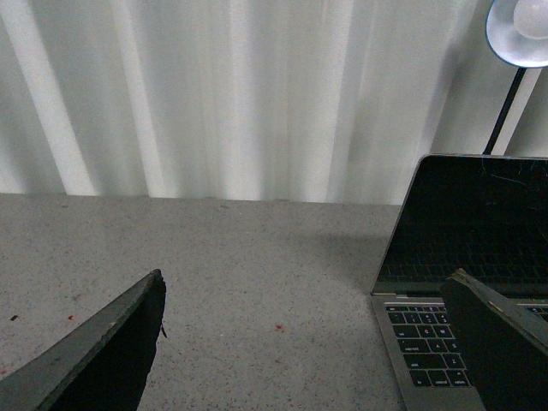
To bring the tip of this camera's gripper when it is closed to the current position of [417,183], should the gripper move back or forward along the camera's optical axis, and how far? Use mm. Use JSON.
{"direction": "forward", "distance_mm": 215}

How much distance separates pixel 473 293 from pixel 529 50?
1.449 ft

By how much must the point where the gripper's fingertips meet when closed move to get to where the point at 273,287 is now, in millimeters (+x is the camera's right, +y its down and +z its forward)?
(-9, 77, 340)

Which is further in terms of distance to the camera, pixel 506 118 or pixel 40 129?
pixel 40 129

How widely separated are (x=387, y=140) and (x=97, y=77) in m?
0.49

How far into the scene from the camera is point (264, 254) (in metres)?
0.50

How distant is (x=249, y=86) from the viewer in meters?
0.51

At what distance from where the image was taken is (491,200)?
1.077 feet

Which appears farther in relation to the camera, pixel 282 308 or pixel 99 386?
pixel 282 308

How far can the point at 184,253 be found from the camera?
0.49 meters

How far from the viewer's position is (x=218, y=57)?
49.8 centimetres

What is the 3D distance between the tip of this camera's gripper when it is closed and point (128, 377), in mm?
51

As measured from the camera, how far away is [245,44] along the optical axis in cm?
47.7

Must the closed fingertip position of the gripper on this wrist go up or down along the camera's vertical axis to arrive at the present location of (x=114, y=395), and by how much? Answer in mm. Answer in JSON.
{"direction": "down", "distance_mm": 19}

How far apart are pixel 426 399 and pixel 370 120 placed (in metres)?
0.43

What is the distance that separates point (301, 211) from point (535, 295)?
348 mm

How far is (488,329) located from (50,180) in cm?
73.8

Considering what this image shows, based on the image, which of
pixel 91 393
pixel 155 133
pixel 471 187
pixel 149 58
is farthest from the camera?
pixel 155 133

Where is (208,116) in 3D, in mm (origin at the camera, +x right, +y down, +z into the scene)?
(-108, -155, 562)

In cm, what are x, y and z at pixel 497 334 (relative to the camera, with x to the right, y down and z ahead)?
(5.2, 2.9, 7.9)

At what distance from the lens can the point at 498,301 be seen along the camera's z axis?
3.20 inches

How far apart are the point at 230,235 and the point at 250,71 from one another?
24.7cm

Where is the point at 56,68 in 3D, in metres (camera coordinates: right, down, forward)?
(-0.323, -0.212, 0.503)

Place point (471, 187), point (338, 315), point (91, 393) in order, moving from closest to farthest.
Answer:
point (91, 393) < point (471, 187) < point (338, 315)

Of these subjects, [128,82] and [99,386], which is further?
[128,82]

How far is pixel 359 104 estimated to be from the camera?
560 mm

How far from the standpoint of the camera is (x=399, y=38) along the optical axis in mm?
503
